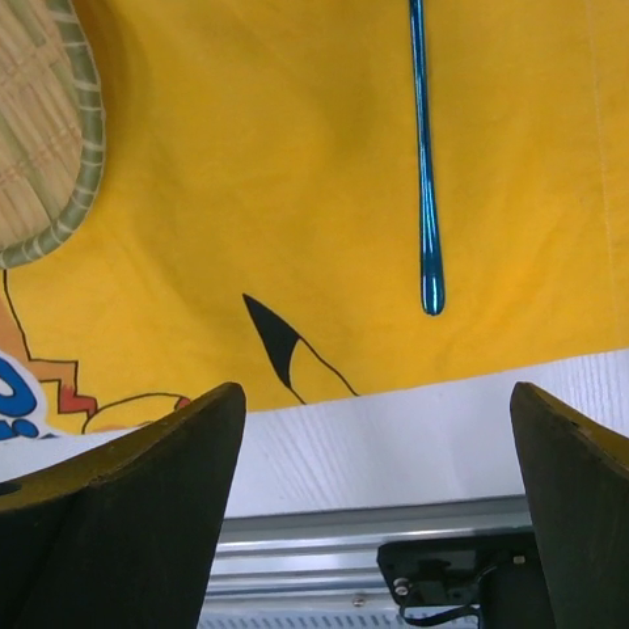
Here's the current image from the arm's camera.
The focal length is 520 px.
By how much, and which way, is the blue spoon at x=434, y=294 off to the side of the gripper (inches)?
It's 1 inch to the right.
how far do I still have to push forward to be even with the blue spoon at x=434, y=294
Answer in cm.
Around 9 centimeters forward.
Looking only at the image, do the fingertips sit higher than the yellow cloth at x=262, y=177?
No.
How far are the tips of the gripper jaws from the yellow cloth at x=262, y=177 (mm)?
120 millimeters.
